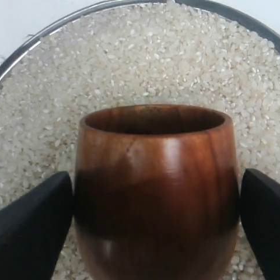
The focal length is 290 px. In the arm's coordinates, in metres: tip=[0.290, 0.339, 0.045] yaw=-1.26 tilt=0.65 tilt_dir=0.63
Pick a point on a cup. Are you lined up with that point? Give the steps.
Cup: pixel (156, 175)
Going straight down, the gripper lands at: (156, 209)
Error right in the image ≈ 0.006 m
Error up in the image ≈ 0.011 m
Image right, in the arm's axes = (cos(yaw), sin(yaw)) = (cos(-1.26), sin(-1.26)) = (0.306, -0.952)
Image up, in the arm's axes = (-sin(yaw), cos(yaw)) = (0.952, 0.306)
Move = error right · image right + error up · image up = 0.006 · (0.306, -0.952) + 0.011 · (0.952, 0.306) = (0.012, -0.002) m
Goal = tip + move = (0.290, 0.339) + (0.012, -0.002) = (0.302, 0.337) m
Distance to move = √(0.012² + (-0.002)²) = 0.012 m
Lined up (within 0.02 m)? 0.012 < 0.02, so yes
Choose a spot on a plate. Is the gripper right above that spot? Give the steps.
Plate: pixel (1, 70)
Going straight down, the gripper lands at: (156, 209)
Error right in the image ≈ -0.119 m
Error up in the image ≈ 0.091 m
Image right, in the arm's axes = (cos(yaw), sin(yaw)) = (cos(-1.26), sin(-1.26)) = (0.306, -0.952)
Image up, in the arm's axes = (-sin(yaw), cos(yaw)) = (0.952, 0.306)
Move = error right · image right + error up · image up = -0.119 · (0.306, -0.952) + 0.091 · (0.952, 0.306) = (0.050, 0.141) m
Goal = tip + move = (0.290, 0.339) + (0.050, 0.141) = (0.340, 0.480) m
Distance to move = √(0.050² + 0.141²) = 0.150 m
Lined up (within 0.02 m)? 0.150 ≥ 0.02, so no
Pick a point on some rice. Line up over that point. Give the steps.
Rice: pixel (158, 58)
Going straight down, the gripper lands at: (156, 209)
Error right in the image ≈ -0.006 m
Error up in the image ≈ 0.087 m
Image right, in the arm's axes = (cos(yaw), sin(yaw)) = (cos(-1.26), sin(-1.26)) = (0.306, -0.952)
Image up, in the arm's axes = (-sin(yaw), cos(yaw)) = (0.952, 0.306)
Move = error right · image right + error up · image up = -0.006 · (0.306, -0.952) + 0.087 · (0.952, 0.306) = (0.081, 0.032) m
Goal = tip + move = (0.290, 0.339) + (0.081, 0.032) = (0.371, 0.371) m
Distance to move = √(0.081² + 0.032²) = 0.087 m
Lined up before the move (within 0.02 m)? 0.087 ≥ 0.02, so no
